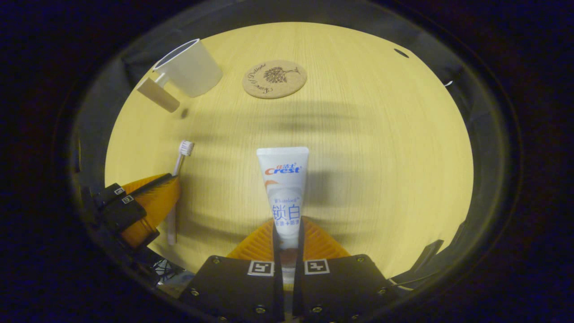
**Give the 3D distance separating the surface at <341, 165> and the surface at <302, 119>. (Unit: centimeters) Round it.**
about 8 cm

**Estimate the distance between the camera and the surface at <204, 177>. (Unit: centimeters) Round it.**
about 17 cm

**Find the distance between the surface at <171, 139> and the surface at <207, 102>. (Unit: centimeters) Round it.**
about 9 cm

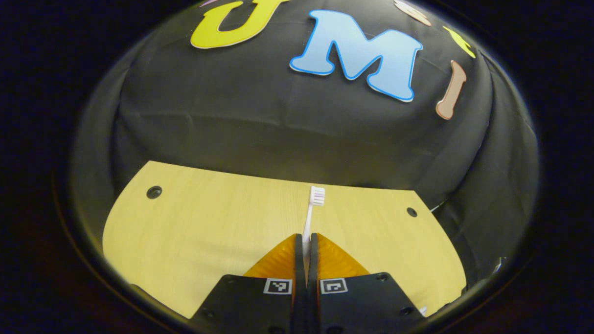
**Give the 3D distance separating the surface at <266, 165> and the surface at <359, 58>. (Unit: centimeters) Round it.**
about 51 cm

**Estimate the distance between the camera and the surface at <273, 124>. (Unit: centimeters) Round it.**
about 47 cm

**Find the distance between the surface at <333, 234> and the surface at <273, 124>. (Unit: centimeters) Round it.**
about 41 cm

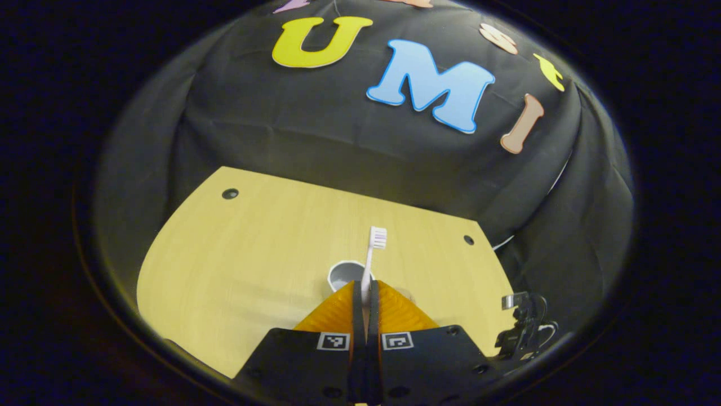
**Give the 3D distance separating the surface at <492, 224> and the surface at <370, 129>. (Unit: centimeters) Round it.**
about 81 cm

**Estimate the distance between the camera and the surface at <492, 107>. (Unit: centimeters) Round it.**
about 44 cm

**Find the distance between the surface at <364, 74> and the surface at <492, 107>. (Unit: centimeters) Round it.**
about 49 cm

